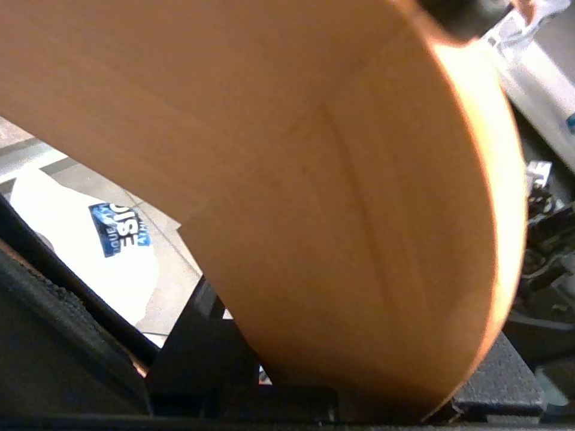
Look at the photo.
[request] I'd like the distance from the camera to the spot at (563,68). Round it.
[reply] Roughly 147 centimetres.
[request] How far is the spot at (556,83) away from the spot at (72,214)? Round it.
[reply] Roughly 167 centimetres.
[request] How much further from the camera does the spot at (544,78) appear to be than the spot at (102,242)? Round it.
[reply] Roughly 50 centimetres.
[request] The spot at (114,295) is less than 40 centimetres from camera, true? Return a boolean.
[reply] False
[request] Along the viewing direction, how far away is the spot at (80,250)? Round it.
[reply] Roughly 91 centimetres.
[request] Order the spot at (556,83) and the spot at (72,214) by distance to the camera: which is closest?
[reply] The spot at (72,214).
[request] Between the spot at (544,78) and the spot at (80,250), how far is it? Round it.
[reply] Roughly 163 centimetres.
